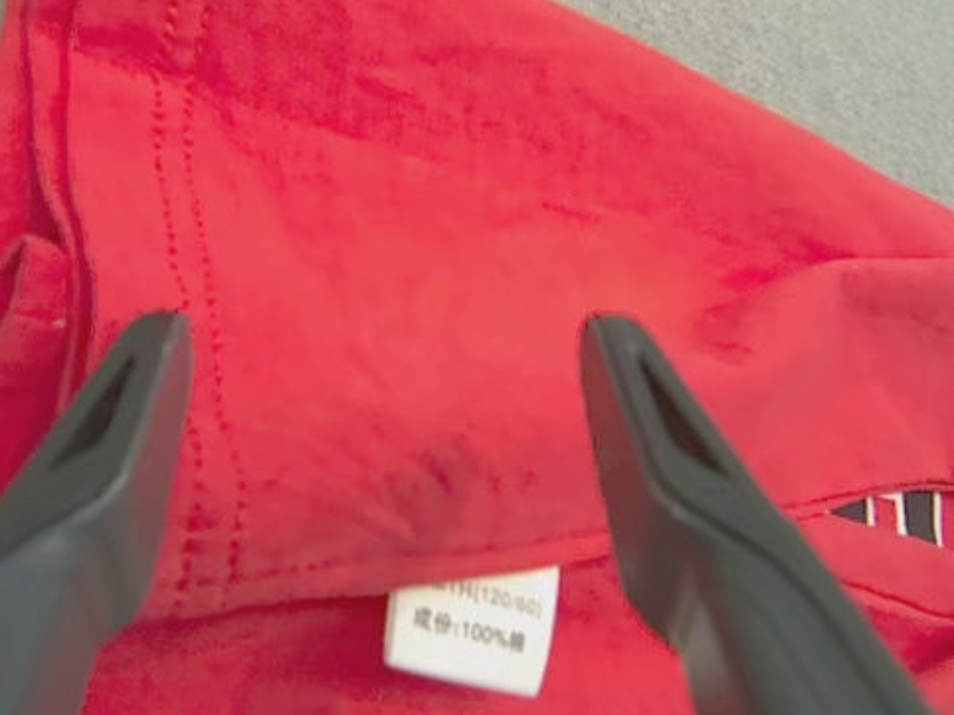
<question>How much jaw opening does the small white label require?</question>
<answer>1.4 cm.</answer>
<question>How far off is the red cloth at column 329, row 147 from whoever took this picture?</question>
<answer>14.4 cm.</answer>
